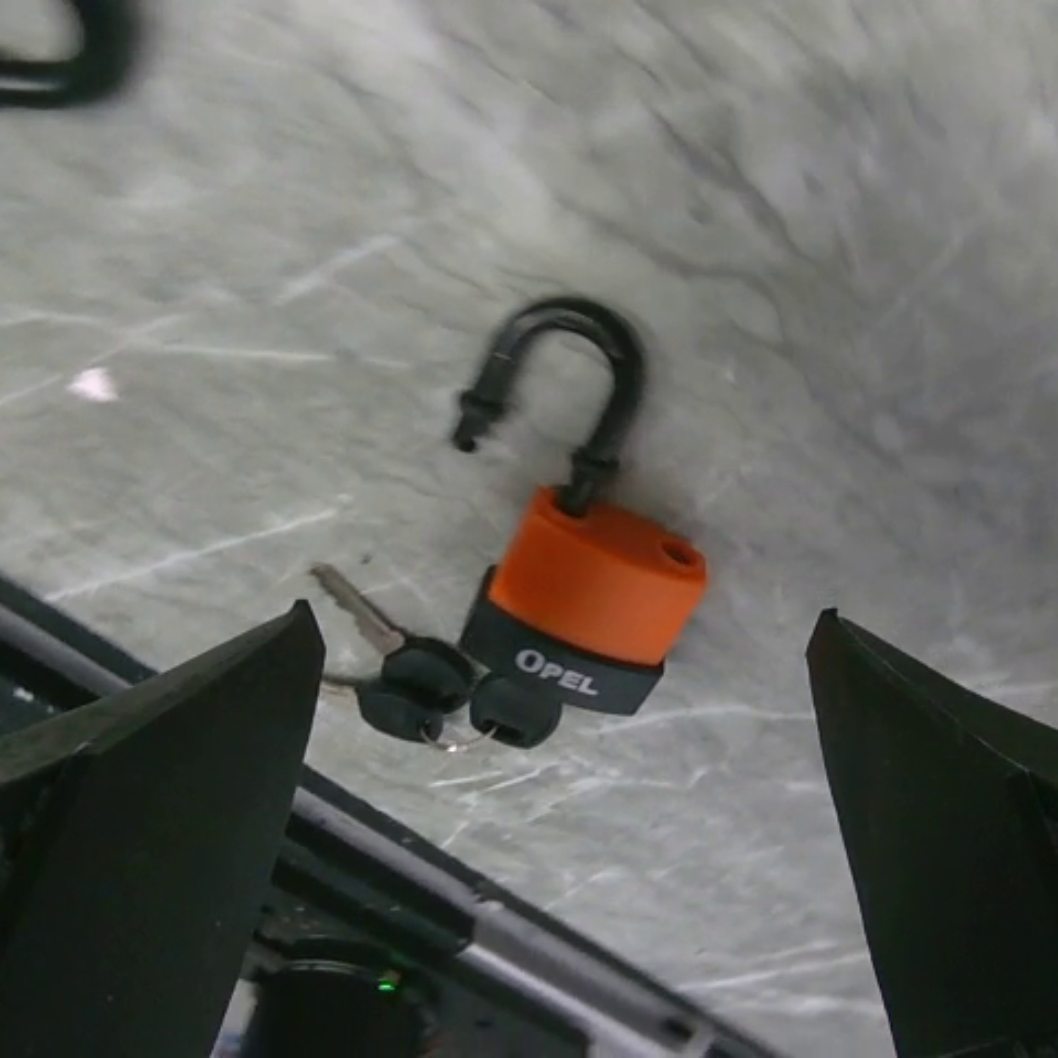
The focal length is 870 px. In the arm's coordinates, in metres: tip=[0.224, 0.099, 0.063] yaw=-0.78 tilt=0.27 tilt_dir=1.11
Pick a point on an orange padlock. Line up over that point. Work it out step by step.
Orange padlock: pixel (591, 594)
Spot straight below the gripper: (584, 502)
Gap right in the image ≈ 0.002 m
Gap up in the image ≈ -0.018 m
Image right, in the arm's axes = (cos(yaw), sin(yaw)) = (cos(-0.78), sin(-0.78)) = (0.711, -0.703)
Image up, in the arm's axes = (-sin(yaw), cos(yaw)) = (0.703, 0.711)
Move = gap right · image right + gap up · image up = 0.002 · (0.711, -0.703) + (-0.018) · (0.703, 0.711) = (-0.011, -0.014) m
Target = tip + move = (0.224, 0.099) + (-0.011, -0.014) = (0.213, 0.085) m
Distance to move = √((-0.011)² + (-0.014)²) = 0.018 m
Lined up before moving (within 0.02 m)? 0.018 < 0.02, so yes
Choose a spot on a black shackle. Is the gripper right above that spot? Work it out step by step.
Black shackle: pixel (483, 406)
Spot straight below the gripper: (584, 502)
Gap right in the image ≈ -0.020 m
Gap up in the image ≈ 0.019 m
Image right, in the arm's axes = (cos(yaw), sin(yaw)) = (cos(-0.78), sin(-0.78)) = (0.711, -0.703)
Image up, in the arm's axes = (-sin(yaw), cos(yaw)) = (0.703, 0.711)
Move = gap right · image right + gap up · image up = -0.020 · (0.711, -0.703) + 0.019 · (0.703, 0.711) = (-0.001, 0.028) m
Target = tip + move = (0.224, 0.099) + (-0.001, 0.028) = (0.223, 0.127) m
Distance to move = √((-0.001)² + 0.028²) = 0.028 m
Lined up (within 0.02 m)? 0.028 ≥ 0.02, so no
